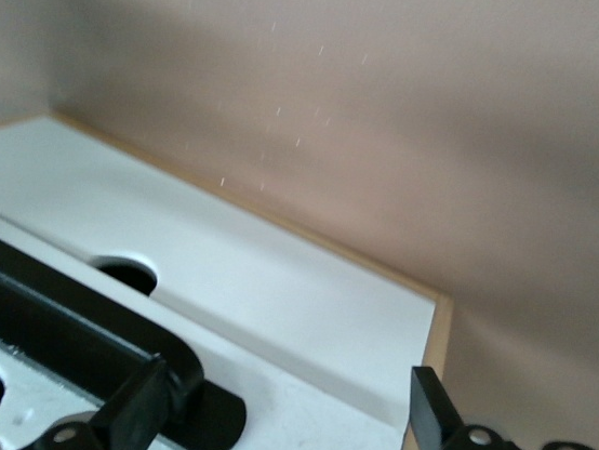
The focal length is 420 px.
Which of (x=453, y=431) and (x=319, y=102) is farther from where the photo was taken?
(x=319, y=102)

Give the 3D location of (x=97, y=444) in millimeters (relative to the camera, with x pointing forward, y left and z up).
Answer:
(107, 51, -55)

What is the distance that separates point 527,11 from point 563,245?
0.123 meters

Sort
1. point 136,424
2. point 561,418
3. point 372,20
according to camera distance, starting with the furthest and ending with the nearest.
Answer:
point 561,418 > point 372,20 > point 136,424

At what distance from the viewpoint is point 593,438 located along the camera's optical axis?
10.83 inches

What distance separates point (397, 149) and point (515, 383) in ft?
0.600

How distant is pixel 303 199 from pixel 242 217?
0.137 ft

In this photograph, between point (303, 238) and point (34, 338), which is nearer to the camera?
point (34, 338)

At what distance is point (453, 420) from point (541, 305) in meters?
0.170

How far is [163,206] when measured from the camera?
0.269 m

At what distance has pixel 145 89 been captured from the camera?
28.7 centimetres

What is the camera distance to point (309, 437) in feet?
0.539

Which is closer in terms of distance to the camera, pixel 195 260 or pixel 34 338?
pixel 34 338

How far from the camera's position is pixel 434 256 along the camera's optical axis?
0.848 ft

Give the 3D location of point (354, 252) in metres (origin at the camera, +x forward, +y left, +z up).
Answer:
(0.278, -0.037, -0.018)

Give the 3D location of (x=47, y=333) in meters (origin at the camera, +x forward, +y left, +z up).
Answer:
(0.162, 0.095, -0.041)

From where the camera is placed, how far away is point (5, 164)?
0.861 feet

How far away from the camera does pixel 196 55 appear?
26.0 cm

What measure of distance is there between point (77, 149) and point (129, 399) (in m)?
0.224

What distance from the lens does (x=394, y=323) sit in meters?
0.234

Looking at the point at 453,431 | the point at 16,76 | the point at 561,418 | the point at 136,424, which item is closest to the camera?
the point at 453,431

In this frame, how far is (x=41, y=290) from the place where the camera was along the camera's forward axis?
0.161 meters

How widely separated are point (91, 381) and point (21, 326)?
3.5 cm
